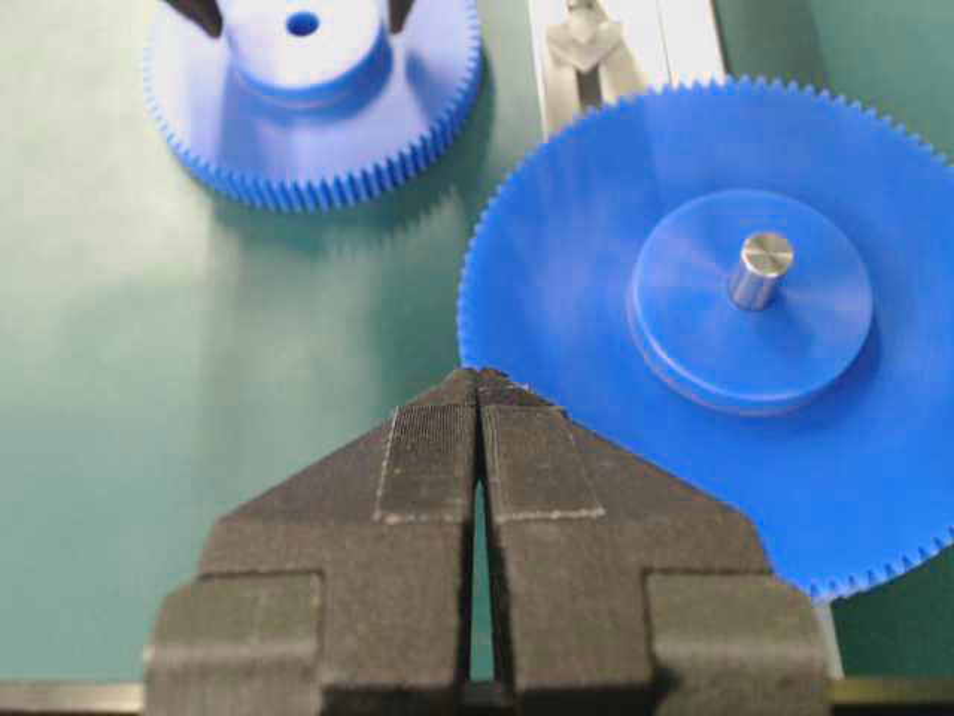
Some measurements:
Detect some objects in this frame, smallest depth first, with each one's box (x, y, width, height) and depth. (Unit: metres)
1. silver metal shaft: [729, 231, 66, 79], 0.223 m
2. large blue plastic gear: [458, 79, 496, 522], 0.229 m
3. large blue plastic gear: [145, 0, 338, 210], 0.324 m

